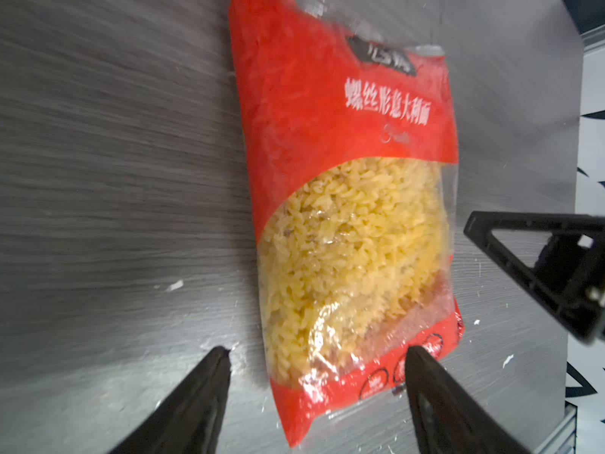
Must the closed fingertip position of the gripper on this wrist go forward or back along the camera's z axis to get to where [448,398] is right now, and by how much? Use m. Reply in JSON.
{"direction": "back", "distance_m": 0.029}

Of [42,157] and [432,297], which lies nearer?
[42,157]

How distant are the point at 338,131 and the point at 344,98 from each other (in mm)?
16

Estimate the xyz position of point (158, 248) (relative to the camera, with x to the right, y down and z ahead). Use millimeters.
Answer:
(-68, 9, 124)

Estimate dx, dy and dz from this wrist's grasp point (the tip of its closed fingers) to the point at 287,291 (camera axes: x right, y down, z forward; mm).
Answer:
(-11, -19, 24)

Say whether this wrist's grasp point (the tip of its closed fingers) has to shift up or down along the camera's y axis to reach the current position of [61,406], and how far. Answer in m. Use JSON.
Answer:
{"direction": "down", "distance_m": 0.021}

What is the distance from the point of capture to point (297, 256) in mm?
120

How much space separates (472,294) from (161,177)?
318 millimetres

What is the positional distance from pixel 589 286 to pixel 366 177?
0.420ft

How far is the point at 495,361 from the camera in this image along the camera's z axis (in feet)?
1.049

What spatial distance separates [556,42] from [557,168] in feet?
0.650

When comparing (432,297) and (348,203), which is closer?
(348,203)

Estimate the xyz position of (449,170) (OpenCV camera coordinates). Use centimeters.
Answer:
(10.4, -3.8, 17.4)

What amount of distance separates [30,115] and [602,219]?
0.859ft

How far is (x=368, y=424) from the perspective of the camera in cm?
20.4

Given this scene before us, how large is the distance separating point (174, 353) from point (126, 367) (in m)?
0.019

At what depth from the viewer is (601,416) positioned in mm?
494

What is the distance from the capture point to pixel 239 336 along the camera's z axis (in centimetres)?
14.7

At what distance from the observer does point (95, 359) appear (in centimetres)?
11.4

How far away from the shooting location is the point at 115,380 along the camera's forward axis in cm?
11.8

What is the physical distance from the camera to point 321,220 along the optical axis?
0.397 feet

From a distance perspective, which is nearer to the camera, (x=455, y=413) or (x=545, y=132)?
(x=455, y=413)

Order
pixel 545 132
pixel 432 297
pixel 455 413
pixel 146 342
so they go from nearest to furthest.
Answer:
pixel 455 413 → pixel 146 342 → pixel 432 297 → pixel 545 132

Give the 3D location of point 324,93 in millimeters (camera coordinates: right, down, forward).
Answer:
(11, -60, 119)

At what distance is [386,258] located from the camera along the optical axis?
136mm

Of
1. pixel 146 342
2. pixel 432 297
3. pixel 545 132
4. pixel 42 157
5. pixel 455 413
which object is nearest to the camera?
pixel 455 413

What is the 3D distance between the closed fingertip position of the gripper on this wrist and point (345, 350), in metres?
0.038
